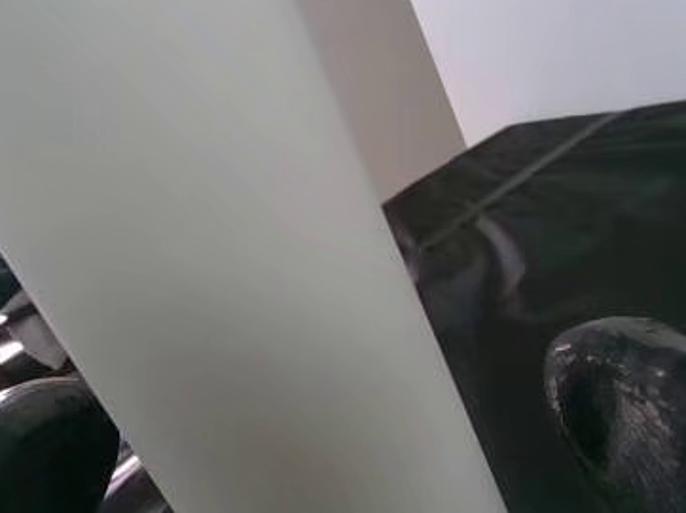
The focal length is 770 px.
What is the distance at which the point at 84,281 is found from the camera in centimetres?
6.7

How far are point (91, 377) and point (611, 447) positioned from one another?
5.7 centimetres

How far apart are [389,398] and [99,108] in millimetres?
40

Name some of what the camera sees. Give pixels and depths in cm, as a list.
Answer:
- leg (232, 341): 6.9 cm

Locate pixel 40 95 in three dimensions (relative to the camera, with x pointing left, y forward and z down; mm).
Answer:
(25, 61, -13)

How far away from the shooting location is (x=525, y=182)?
815 millimetres

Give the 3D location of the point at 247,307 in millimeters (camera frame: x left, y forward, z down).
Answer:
(9, 69, 5)

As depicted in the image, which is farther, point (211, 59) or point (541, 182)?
point (541, 182)

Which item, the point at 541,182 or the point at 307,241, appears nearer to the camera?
the point at 307,241

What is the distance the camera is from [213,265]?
67 millimetres

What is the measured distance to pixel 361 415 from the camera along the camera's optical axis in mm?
76

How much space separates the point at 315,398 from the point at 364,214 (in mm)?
18

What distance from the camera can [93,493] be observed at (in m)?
0.080

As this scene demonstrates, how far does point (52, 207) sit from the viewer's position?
2.54 inches

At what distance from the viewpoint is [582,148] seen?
806mm

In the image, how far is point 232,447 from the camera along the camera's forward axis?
72 millimetres

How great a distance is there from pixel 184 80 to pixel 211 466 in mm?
36
